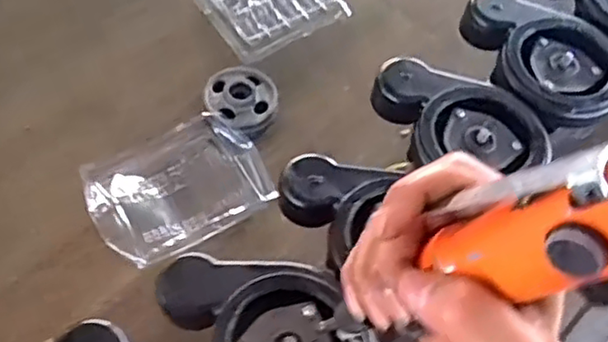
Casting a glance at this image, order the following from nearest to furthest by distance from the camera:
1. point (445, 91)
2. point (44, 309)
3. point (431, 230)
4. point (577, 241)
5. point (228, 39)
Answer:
1. point (577, 241)
2. point (431, 230)
3. point (445, 91)
4. point (44, 309)
5. point (228, 39)

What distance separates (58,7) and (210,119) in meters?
0.330

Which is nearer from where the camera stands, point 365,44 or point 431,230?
point 431,230

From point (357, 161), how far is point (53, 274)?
0.385 meters

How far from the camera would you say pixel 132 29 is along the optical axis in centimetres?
91.0

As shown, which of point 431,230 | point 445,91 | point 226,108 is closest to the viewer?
point 431,230

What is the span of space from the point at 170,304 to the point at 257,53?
0.455m

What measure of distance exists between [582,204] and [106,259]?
1.878 ft

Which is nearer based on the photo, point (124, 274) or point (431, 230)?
point (431, 230)

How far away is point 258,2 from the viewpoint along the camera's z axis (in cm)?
87.1

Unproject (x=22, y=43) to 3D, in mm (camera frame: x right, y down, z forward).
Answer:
(-393, -177, 877)

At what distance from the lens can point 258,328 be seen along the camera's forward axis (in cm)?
45.6

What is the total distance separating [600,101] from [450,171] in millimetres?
408

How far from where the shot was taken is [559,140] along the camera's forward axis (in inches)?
33.66

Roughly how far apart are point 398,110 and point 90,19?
0.525 metres

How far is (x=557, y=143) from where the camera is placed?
859 mm

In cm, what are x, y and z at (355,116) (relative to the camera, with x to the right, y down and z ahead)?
(6.3, -6.7, 81.6)

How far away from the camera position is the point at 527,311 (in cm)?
24.9

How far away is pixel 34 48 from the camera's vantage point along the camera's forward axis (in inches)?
34.60

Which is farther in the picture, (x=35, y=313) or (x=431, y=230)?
(x=35, y=313)

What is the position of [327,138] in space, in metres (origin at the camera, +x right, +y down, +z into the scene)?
(0.029, -0.039, 0.807)

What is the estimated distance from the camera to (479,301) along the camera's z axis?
23.1 cm

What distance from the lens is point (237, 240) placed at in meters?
0.716
